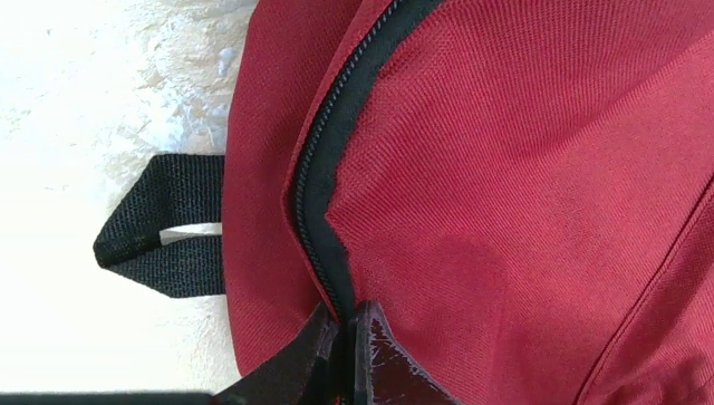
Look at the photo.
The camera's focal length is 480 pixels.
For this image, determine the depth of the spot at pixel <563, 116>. 165 mm.
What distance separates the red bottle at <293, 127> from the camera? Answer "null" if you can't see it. null
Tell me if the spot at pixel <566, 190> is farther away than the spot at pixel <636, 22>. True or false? True.
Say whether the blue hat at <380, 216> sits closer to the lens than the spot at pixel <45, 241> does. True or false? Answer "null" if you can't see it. null
